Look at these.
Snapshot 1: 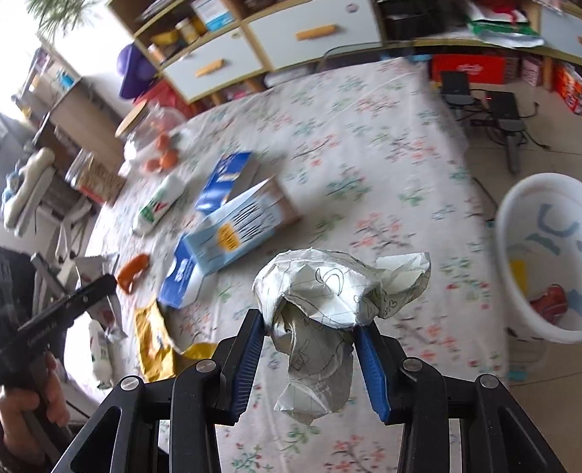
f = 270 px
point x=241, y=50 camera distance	71.3 cm
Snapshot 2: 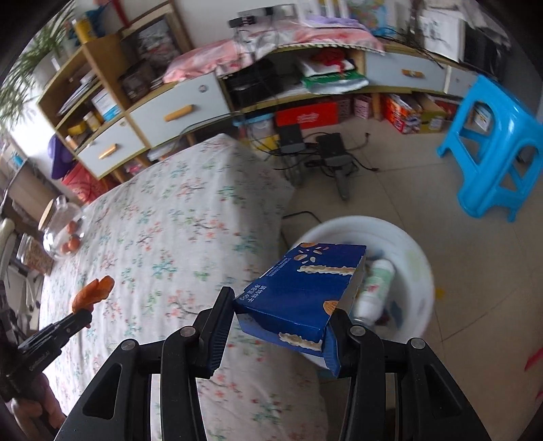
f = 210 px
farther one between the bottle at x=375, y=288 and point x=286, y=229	point x=286, y=229
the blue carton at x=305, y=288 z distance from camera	11.3 cm
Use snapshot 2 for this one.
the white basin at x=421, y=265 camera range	20.4 cm
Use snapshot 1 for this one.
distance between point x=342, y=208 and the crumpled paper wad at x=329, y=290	17.7 cm
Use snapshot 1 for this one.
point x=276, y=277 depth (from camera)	11.2 cm
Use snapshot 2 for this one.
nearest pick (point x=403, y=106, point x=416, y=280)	point x=416, y=280
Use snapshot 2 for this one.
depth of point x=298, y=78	69.0 cm
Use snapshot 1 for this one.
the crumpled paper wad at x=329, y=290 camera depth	10.1 cm
